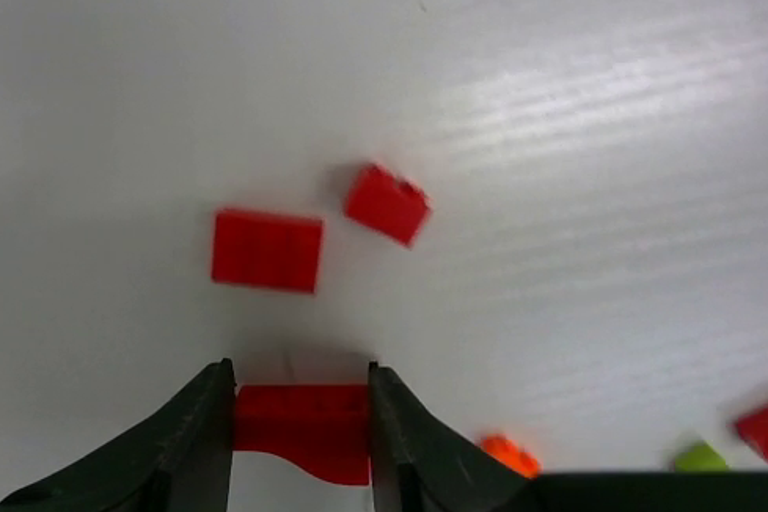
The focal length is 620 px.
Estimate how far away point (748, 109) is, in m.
0.13
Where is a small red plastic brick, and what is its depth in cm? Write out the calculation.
Pixel: (384, 203)
Edge pixels: (354, 186), (423, 223)
Size in pixels = √((423 - 354)² + (223 - 186)²) = 78 px
Real size ≈ 1.6 cm
Depth = focal length · real size / size in pixels = 620 · 1.6 / 78 = 12.7 cm
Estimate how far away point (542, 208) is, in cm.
13.8
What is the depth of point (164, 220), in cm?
14.0
